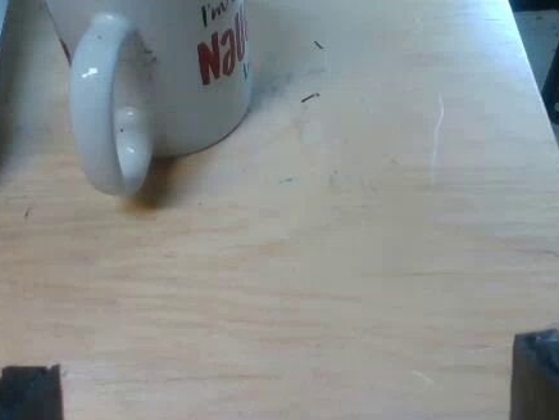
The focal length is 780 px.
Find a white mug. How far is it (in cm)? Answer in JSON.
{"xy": [157, 28], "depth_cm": 29.9}
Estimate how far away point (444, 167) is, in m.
0.354
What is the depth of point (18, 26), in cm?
42.0
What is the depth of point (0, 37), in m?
0.415
